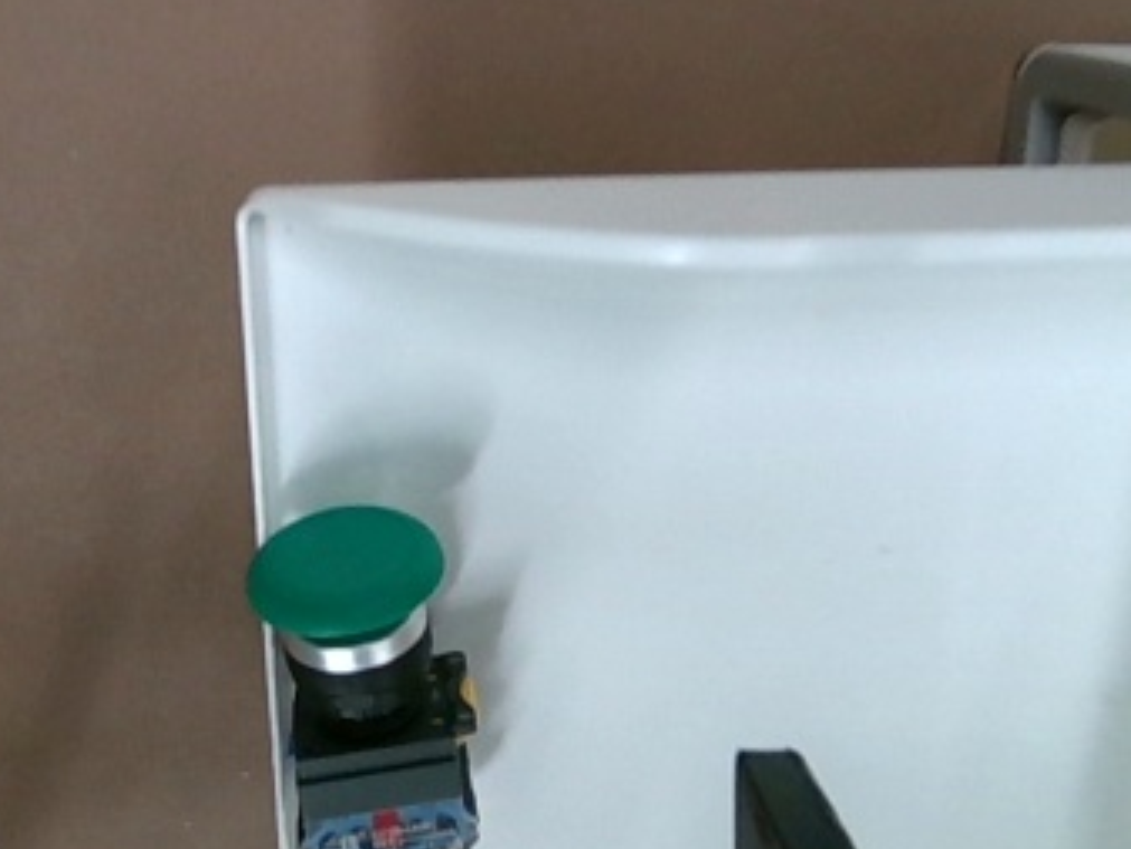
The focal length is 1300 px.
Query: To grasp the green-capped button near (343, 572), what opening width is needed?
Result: 3.6 cm.
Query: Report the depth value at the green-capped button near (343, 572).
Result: 24.1 cm.
